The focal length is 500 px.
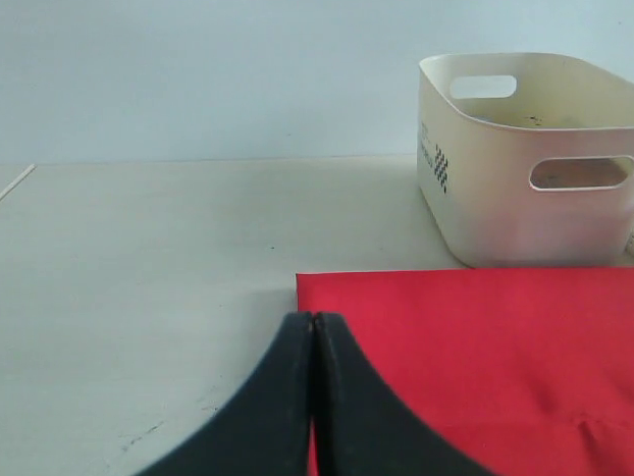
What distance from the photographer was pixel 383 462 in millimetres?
64

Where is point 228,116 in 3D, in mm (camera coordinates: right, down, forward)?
(-119, -164, 670)

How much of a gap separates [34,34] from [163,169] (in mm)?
219

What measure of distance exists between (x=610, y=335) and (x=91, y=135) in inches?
25.05

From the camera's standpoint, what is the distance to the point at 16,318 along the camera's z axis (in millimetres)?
425

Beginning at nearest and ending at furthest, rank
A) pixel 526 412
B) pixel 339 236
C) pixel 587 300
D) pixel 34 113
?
1. pixel 526 412
2. pixel 587 300
3. pixel 339 236
4. pixel 34 113

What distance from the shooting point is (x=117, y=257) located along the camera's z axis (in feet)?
1.64

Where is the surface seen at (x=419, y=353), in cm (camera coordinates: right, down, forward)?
(7.3, 8.1, 36.1)

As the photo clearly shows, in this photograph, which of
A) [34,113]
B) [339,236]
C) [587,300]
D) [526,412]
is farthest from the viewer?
[34,113]

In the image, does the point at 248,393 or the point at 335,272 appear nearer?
the point at 248,393

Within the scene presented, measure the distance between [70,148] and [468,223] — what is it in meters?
0.54

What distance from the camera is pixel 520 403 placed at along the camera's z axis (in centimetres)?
32.6

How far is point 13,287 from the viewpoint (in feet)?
1.51

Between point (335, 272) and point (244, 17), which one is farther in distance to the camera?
point (244, 17)

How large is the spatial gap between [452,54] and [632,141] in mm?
264

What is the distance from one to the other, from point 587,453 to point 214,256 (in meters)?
0.34

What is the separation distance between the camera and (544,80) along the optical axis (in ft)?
1.94

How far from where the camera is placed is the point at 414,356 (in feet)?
1.18

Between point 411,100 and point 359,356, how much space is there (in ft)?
2.04

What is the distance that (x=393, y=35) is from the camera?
622 millimetres

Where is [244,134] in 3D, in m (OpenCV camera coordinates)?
(-0.100, -0.143, 0.685)

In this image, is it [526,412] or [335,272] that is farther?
[335,272]

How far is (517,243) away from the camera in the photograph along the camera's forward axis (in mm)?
430
